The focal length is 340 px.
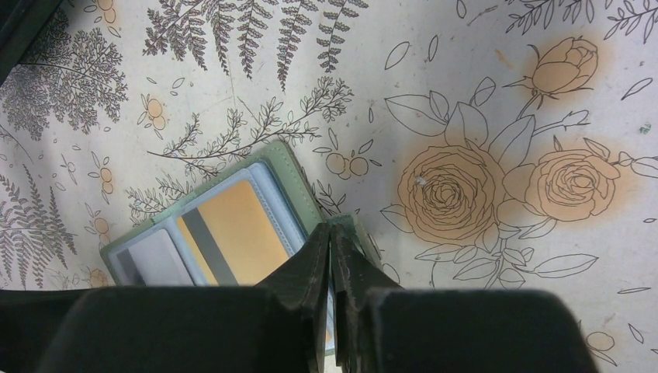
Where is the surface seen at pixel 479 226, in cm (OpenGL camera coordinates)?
(5.8, -1.4, -13.1)

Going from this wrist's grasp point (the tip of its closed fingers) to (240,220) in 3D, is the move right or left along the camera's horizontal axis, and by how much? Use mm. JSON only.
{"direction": "left", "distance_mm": 42}

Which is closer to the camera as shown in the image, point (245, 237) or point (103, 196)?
point (245, 237)

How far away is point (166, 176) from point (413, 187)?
0.438ft

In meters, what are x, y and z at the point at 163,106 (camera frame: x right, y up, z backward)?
(-0.088, 0.043, -0.174)

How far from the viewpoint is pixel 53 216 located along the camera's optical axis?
232 millimetres

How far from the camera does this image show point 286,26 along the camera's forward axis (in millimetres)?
140

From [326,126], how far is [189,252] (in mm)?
99

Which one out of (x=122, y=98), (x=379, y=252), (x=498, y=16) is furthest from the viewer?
(x=122, y=98)

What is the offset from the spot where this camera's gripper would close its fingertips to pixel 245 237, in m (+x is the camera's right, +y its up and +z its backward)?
(-0.040, -0.004, -0.010)

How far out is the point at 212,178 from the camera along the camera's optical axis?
173 mm

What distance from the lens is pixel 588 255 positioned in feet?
0.39

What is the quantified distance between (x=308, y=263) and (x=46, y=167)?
0.23 metres

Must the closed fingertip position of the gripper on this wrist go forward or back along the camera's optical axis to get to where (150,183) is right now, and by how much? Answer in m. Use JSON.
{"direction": "forward", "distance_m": 0.041}

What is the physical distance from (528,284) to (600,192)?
42mm

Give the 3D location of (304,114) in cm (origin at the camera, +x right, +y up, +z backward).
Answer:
(-1.2, 3.3, -14.7)

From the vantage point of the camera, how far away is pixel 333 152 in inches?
5.75

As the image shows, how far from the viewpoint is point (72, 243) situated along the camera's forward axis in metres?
0.23

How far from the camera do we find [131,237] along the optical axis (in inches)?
8.13

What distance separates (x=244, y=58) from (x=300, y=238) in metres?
0.09

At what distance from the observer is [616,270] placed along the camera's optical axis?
0.12 metres

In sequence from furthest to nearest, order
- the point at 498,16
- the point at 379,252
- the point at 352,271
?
1. the point at 379,252
2. the point at 498,16
3. the point at 352,271

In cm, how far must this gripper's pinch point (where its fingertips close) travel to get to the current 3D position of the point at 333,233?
1.9

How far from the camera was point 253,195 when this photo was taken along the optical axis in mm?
152

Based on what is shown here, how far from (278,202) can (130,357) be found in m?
0.12

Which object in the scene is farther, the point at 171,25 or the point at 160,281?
the point at 160,281

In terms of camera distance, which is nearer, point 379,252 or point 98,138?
point 379,252
